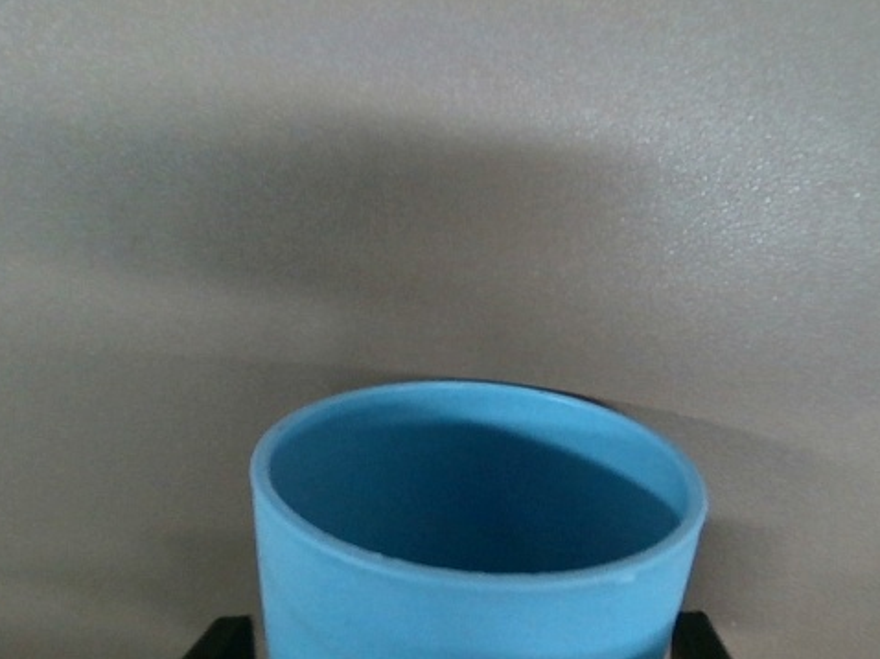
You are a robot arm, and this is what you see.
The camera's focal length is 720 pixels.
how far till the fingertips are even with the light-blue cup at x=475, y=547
0.6 cm.

